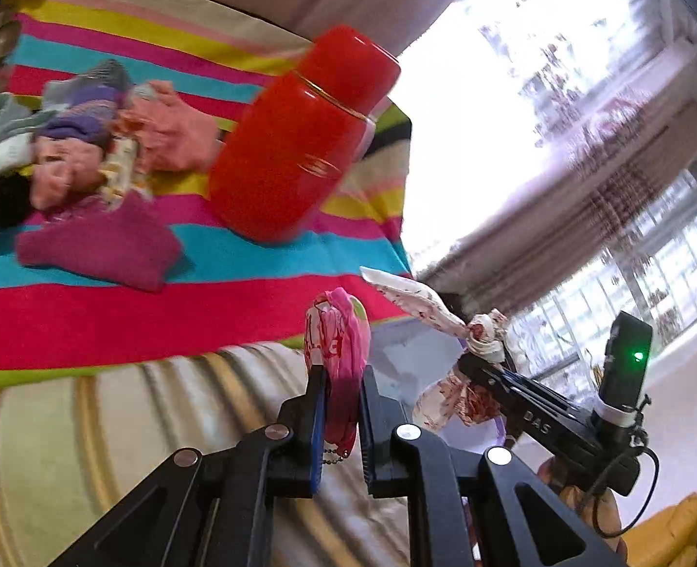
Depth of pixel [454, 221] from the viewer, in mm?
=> The range from the camera to pixel [454, 221] is 1268 mm.
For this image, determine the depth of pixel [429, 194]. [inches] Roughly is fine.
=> From the viewpoint of this photo, pixel [429, 194] is 48 in away.
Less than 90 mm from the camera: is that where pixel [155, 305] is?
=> No
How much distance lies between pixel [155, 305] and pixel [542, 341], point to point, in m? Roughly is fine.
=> A straight line from pixel [155, 305] to pixel [542, 341] would be 2.13 m long.
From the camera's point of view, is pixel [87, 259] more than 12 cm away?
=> Yes
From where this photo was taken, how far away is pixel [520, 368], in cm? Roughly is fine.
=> The distance between the lens and pixel [520, 368] is 184 cm.
